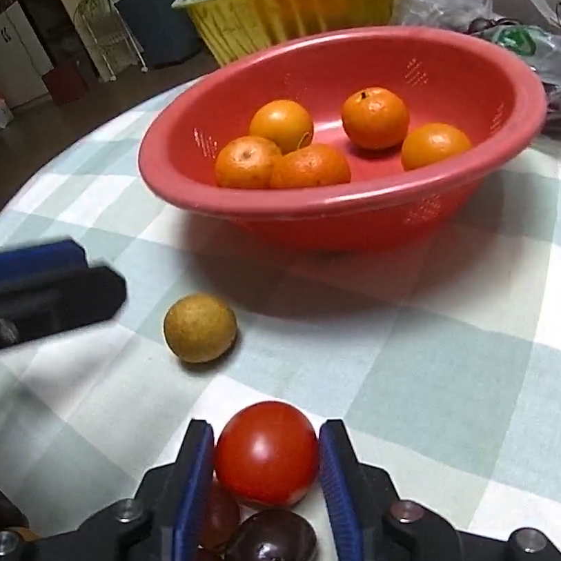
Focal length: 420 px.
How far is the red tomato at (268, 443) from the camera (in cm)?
11.8
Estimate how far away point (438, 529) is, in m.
0.07
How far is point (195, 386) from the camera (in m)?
0.17
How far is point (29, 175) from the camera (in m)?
1.87
